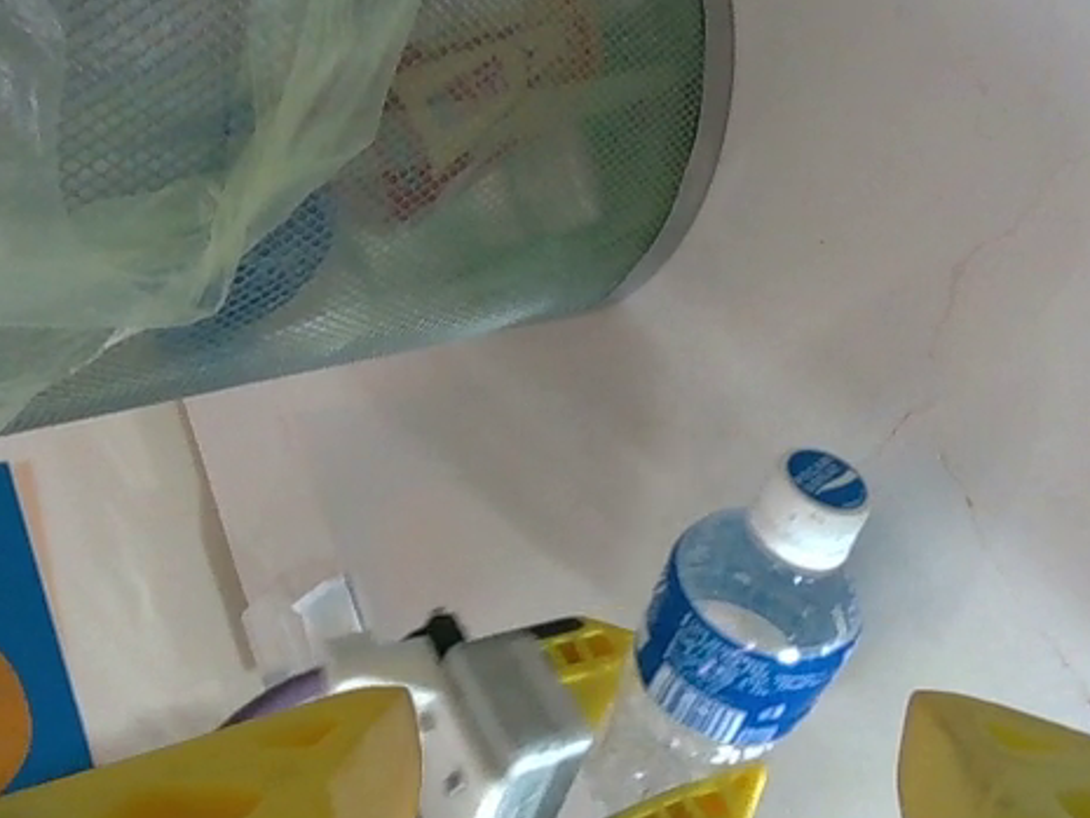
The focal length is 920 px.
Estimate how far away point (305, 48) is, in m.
0.209
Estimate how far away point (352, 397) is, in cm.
59.2
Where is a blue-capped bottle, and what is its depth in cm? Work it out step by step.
Position in the image: (748, 631)
Opposite edges: (690, 778), (821, 450)
Apparent size = √((821 - 690)² + (778 - 450)²) = 353 px
Physical size ≈ 11.5 cm
Distance from the camera = focal length · physical size / apparent size = 920 · 11.5 / 353 = 30.0 cm
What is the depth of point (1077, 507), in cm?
28.0
